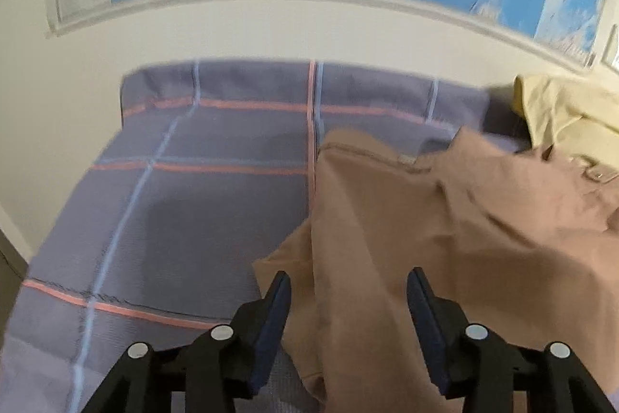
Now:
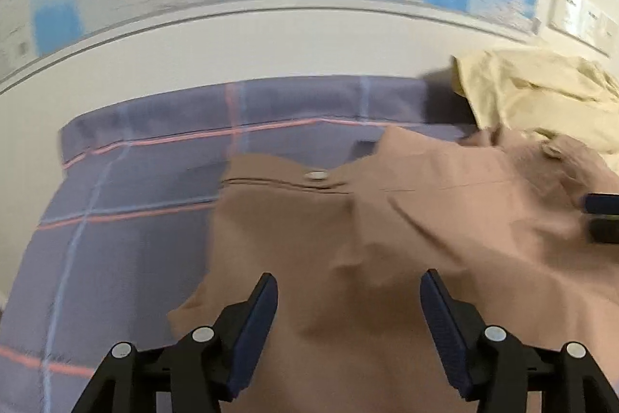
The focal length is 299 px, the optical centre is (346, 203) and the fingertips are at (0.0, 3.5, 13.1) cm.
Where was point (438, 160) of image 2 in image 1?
[506, 166]
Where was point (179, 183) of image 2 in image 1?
[254, 147]
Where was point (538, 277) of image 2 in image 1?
[581, 277]
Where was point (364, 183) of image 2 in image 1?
[447, 174]
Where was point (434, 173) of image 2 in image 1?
[503, 176]
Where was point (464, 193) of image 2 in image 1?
[526, 198]
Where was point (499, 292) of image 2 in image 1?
[550, 284]
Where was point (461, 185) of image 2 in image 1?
[524, 191]
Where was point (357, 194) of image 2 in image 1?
[443, 182]
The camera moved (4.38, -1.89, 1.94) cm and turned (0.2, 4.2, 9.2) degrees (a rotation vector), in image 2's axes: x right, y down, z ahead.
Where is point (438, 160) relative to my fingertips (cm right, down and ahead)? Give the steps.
Match in image 1: (506, 166)
Lens distortion: too large to triangulate
Depth: about 22.2 cm
Right of the camera: about 7.1 cm
Down from the camera: about -3.3 cm
Offset = (right, down, depth) - fingertips = (7.1, -3.3, 22.2) - (0.0, 3.5, 13.1) = (7.1, -6.8, 9.1) cm
Would closing now pinch that exact spot? no
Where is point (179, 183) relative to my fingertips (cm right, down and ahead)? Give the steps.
Match in image 1: (254, 147)
Lens distortion: too large to triangulate
Depth: about 25.0 cm
Right of the camera: about -15.8 cm
Down from the camera: about -1.8 cm
Offset = (right, down, depth) - fingertips = (-15.8, -1.8, 25.0) - (0.0, 3.5, 13.1) = (-15.8, -5.3, 11.9) cm
Would closing now pinch that exact spot? no
